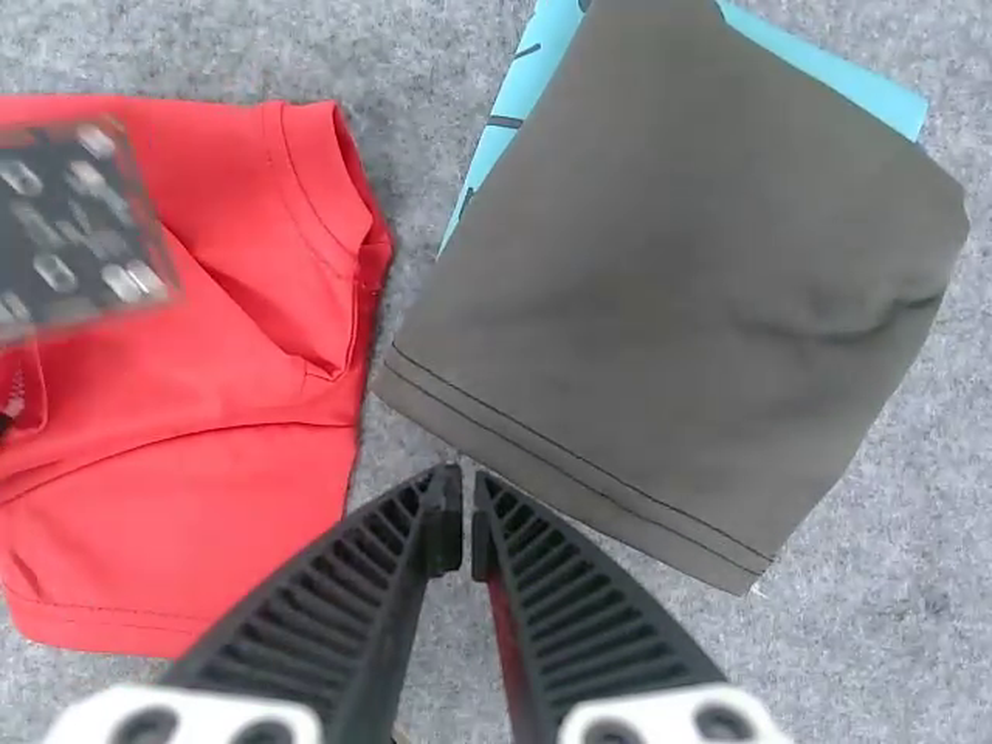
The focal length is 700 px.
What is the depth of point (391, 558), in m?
0.106
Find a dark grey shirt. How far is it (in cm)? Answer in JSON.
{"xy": [698, 279], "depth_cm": 24.1}
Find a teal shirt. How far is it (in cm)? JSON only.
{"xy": [535, 93], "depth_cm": 24.6}
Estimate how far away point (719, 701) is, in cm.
7.5
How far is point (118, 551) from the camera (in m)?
0.262
